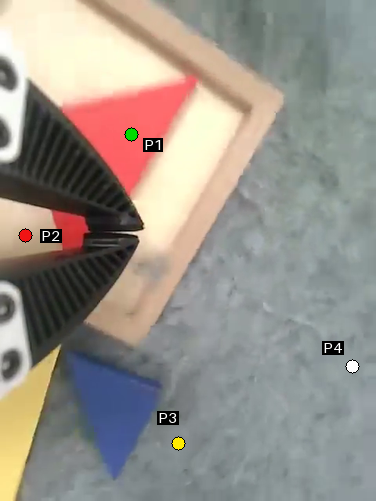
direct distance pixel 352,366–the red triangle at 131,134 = 16.4 centimeters
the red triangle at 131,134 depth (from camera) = 15.1 centimeters
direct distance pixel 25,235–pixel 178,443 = 12.5 centimeters
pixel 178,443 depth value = 18.0 centimeters
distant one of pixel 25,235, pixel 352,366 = pixel 352,366
